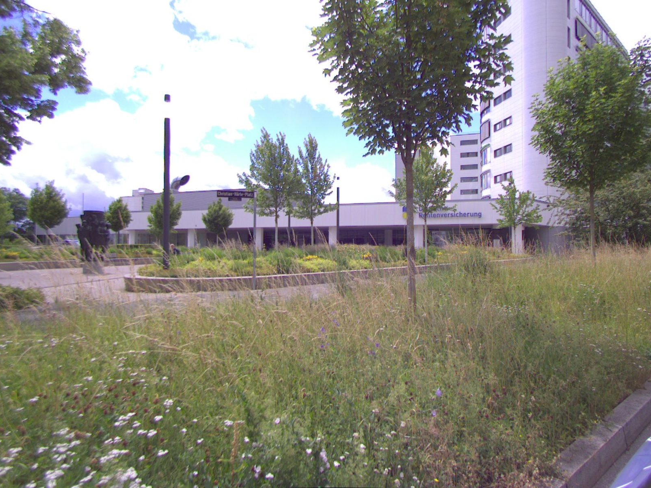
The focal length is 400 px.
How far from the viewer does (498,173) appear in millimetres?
51142

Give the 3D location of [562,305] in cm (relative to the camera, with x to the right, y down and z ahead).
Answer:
(383, 96, 643)

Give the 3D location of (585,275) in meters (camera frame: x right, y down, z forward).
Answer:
(4.69, 0.54, 7.16)

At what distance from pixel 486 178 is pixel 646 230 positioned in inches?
1505

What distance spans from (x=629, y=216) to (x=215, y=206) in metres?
35.1

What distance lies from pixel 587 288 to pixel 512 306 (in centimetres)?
132

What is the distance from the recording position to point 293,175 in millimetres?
20293

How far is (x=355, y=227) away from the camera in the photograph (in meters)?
50.5

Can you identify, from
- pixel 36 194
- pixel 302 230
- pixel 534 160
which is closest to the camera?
pixel 36 194

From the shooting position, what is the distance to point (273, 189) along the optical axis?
20449 millimetres

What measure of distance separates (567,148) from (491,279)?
579 centimetres

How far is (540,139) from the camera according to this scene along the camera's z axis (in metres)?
11.9

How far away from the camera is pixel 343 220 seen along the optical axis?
4534 cm

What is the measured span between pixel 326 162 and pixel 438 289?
16265 mm

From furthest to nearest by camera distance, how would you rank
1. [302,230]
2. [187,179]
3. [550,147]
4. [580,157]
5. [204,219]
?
1. [187,179]
2. [302,230]
3. [204,219]
4. [550,147]
5. [580,157]

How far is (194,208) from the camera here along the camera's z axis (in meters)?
52.1

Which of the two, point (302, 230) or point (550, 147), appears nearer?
point (550, 147)

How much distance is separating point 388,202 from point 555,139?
3194cm

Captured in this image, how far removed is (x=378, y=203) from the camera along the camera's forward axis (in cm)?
4404

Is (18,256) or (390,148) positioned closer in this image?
(390,148)

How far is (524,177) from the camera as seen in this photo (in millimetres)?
46055

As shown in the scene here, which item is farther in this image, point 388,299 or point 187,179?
point 187,179

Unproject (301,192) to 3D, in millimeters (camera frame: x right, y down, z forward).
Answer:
(-1419, -2961, 23874)
